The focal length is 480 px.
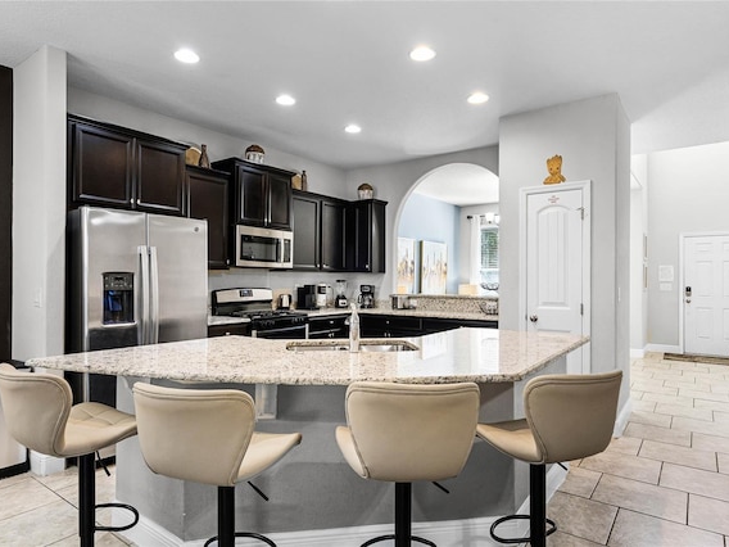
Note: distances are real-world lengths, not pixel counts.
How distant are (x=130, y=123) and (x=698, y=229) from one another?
8171mm

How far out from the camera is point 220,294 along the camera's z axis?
4824 millimetres

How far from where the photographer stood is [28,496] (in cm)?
277

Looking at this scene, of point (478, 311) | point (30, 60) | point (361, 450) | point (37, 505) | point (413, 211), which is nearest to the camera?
point (361, 450)

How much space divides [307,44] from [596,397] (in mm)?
2578

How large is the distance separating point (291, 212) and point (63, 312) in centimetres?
253

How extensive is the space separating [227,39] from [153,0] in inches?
19.3

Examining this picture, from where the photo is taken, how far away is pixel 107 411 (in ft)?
6.91

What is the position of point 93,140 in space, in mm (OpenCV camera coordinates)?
(-1916, -938, 3398)

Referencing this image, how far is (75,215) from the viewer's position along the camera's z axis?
321 centimetres

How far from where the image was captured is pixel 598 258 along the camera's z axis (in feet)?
12.7

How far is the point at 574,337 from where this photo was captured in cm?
289

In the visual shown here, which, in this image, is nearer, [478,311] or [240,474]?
[240,474]

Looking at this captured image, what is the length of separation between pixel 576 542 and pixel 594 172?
2748 mm

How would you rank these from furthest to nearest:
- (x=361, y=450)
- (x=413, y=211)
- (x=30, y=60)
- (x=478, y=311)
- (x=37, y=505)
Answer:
1. (x=413, y=211)
2. (x=478, y=311)
3. (x=30, y=60)
4. (x=37, y=505)
5. (x=361, y=450)

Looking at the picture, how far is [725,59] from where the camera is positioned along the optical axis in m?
3.22

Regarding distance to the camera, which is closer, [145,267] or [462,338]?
[462,338]

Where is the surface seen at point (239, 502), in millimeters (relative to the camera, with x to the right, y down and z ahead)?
(-545, 997, 2096)

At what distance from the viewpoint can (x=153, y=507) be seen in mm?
2174

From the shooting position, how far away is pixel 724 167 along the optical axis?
24.5 ft

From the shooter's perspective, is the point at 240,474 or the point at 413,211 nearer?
the point at 240,474

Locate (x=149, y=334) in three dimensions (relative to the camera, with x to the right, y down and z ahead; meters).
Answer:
(-1.52, 0.43, 3.41)

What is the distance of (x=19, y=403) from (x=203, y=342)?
955 millimetres
